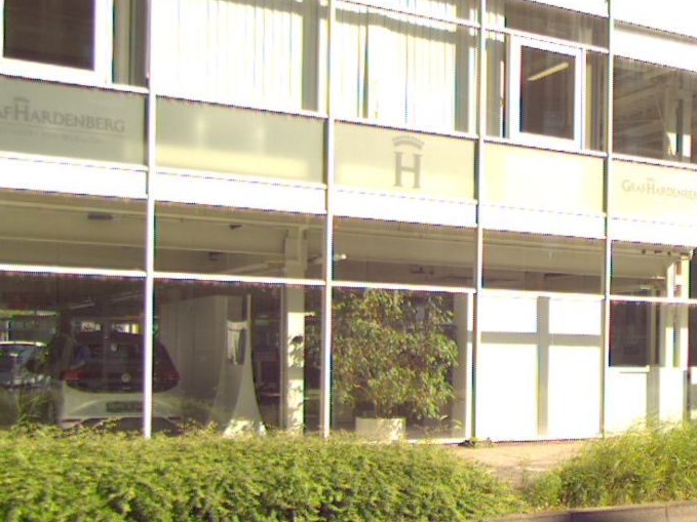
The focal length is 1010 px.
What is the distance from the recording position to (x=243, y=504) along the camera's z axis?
7.19 meters

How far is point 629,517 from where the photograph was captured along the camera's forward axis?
8.02m

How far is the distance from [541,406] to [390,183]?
4.06 meters

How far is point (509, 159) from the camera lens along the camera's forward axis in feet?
45.9

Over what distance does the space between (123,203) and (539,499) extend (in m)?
7.01

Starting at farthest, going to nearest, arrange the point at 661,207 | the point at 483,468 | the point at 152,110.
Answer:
the point at 661,207 → the point at 152,110 → the point at 483,468

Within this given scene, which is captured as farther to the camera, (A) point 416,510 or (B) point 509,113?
(B) point 509,113

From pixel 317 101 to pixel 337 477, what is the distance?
20.4 ft

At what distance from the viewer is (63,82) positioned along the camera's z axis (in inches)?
458

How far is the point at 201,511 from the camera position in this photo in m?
7.15

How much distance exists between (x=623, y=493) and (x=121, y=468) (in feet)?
13.5

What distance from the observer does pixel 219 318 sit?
1560 cm

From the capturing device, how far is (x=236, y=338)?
14625 mm

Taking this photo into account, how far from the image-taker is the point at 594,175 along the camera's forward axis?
14464mm

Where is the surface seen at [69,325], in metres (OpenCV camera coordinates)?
(-8.01, 1.86, 30.70)

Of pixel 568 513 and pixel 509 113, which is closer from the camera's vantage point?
pixel 568 513

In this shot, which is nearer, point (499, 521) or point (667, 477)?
point (499, 521)

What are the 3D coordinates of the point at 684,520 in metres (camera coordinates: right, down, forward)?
(2.72, 2.01, 7.79)

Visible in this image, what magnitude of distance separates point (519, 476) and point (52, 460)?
4.39 m

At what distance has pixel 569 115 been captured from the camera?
14.3m

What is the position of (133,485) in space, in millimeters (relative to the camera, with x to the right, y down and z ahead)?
(-1415, 1447, 6886)

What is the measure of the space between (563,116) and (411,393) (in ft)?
14.6

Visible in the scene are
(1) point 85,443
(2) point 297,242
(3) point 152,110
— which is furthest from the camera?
(2) point 297,242
